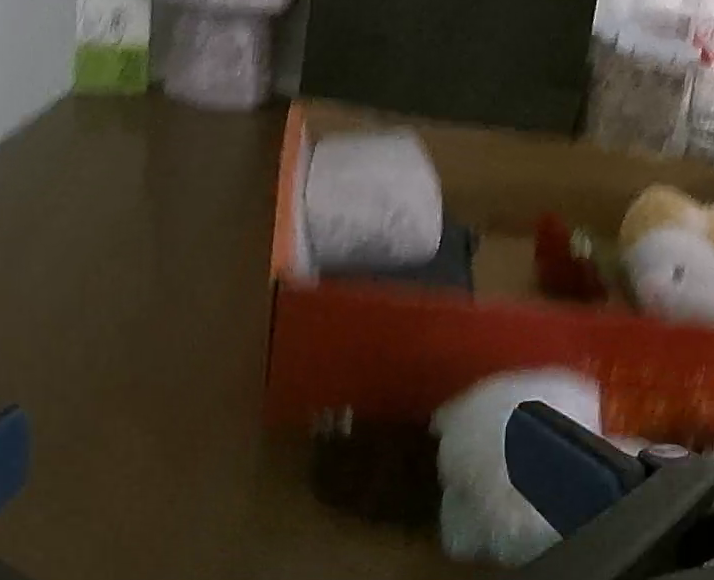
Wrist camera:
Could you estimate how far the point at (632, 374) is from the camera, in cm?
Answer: Approximately 28.4 cm.
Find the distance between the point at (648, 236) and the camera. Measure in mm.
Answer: 416 mm.
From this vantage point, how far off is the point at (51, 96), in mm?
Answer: Depth: 778 mm.
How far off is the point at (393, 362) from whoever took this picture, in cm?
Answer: Somewhere near 27.6 cm.
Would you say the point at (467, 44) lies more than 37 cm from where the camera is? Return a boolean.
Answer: True
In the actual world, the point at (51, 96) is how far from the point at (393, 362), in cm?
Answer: Best guess: 66.4 cm.
